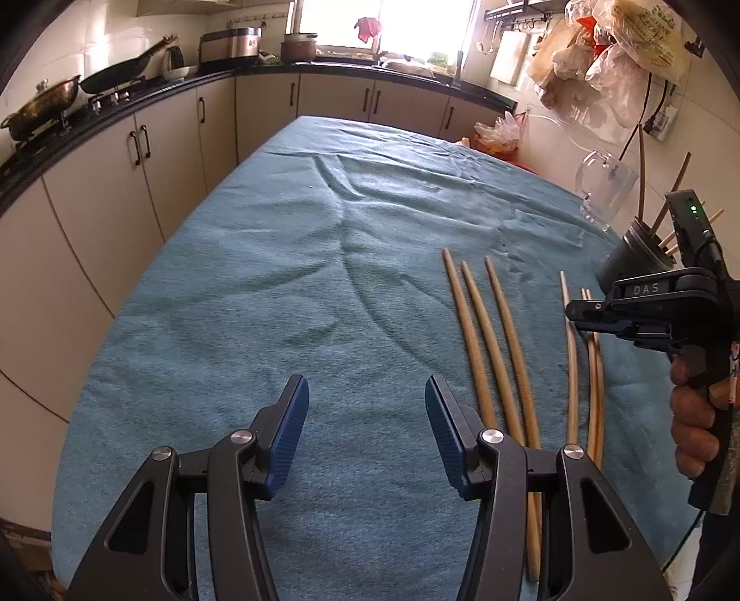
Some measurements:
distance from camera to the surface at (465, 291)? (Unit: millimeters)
211
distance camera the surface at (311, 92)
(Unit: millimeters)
1090
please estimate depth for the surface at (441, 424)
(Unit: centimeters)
9.2
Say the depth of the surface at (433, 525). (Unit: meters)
0.104
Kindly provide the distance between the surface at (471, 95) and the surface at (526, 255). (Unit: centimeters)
130.0
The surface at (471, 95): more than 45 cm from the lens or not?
yep
